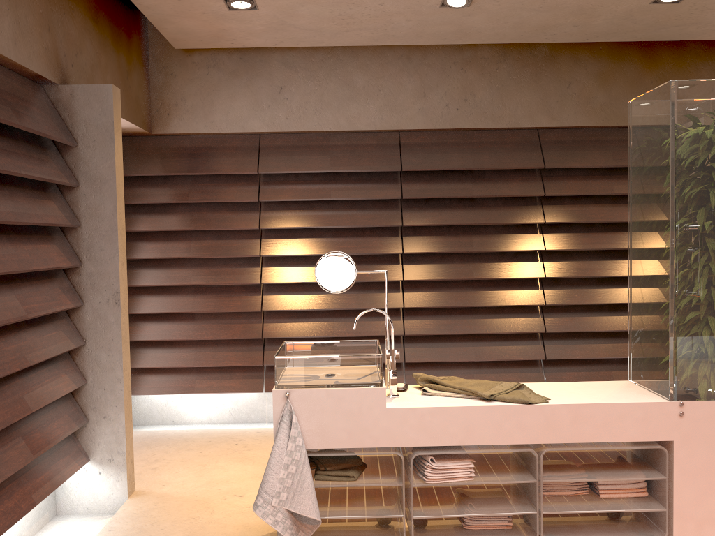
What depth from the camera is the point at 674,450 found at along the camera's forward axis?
7.70 feet

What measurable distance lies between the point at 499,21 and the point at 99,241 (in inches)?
99.7

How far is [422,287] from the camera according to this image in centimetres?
435

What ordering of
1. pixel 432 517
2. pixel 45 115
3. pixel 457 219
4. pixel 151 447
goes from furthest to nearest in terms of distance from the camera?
1. pixel 457 219
2. pixel 151 447
3. pixel 45 115
4. pixel 432 517

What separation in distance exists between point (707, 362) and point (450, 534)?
118 centimetres

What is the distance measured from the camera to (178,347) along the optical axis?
4.34 m

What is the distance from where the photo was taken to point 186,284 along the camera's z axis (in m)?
4.25

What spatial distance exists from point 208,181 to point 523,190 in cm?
218

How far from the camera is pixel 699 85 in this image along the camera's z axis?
89.9 inches

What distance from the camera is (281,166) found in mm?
4243

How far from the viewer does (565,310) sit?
4368mm

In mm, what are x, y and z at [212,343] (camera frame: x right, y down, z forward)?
(-1019, 533, 4355)

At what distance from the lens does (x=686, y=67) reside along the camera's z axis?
4.30 metres

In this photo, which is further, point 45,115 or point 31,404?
point 45,115

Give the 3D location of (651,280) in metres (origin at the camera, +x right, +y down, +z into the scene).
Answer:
(1.17, 0.05, 2.46)

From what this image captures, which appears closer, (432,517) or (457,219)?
(432,517)

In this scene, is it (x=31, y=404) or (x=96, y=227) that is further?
(x=96, y=227)

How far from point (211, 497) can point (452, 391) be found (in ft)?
4.47

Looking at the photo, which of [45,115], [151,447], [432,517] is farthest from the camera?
[151,447]

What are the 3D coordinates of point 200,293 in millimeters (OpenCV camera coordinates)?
(-1099, 178, 4324)

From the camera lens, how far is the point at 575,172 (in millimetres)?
4332

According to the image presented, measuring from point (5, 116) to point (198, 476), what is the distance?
1996mm

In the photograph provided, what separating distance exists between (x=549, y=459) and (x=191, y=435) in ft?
7.74
